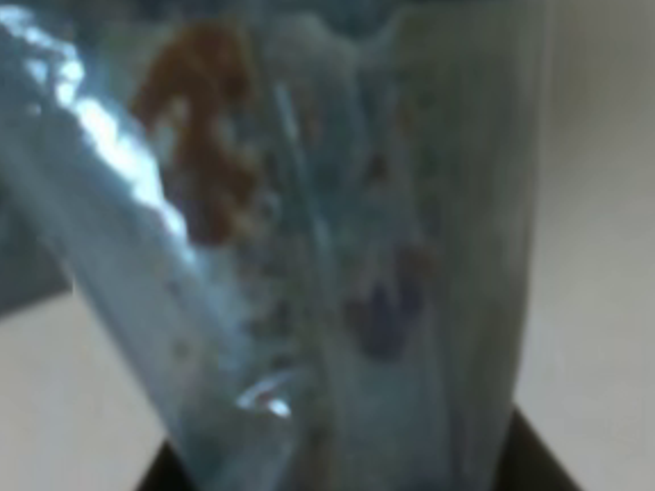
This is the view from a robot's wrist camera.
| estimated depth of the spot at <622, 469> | 8 in |
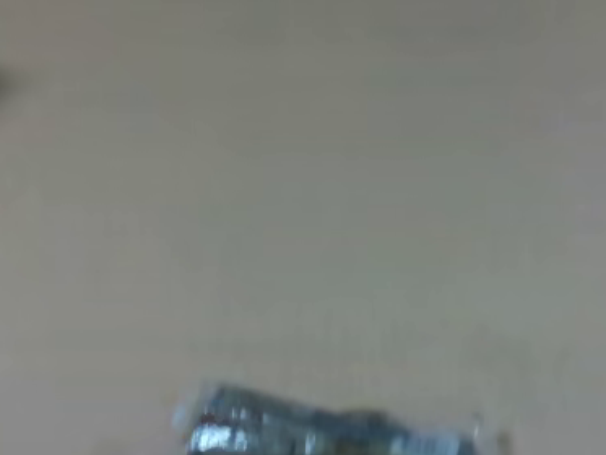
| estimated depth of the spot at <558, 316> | 18 in |
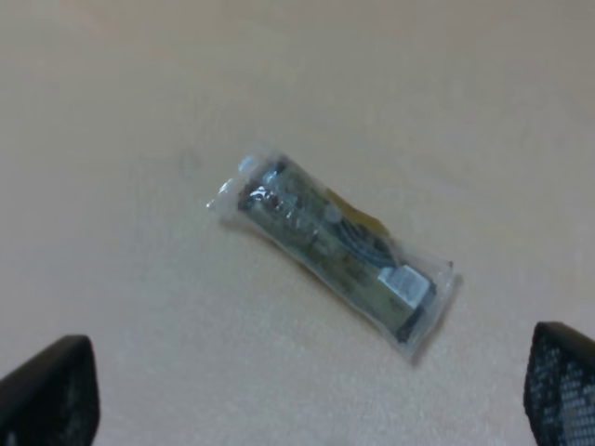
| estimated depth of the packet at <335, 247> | 11 in |
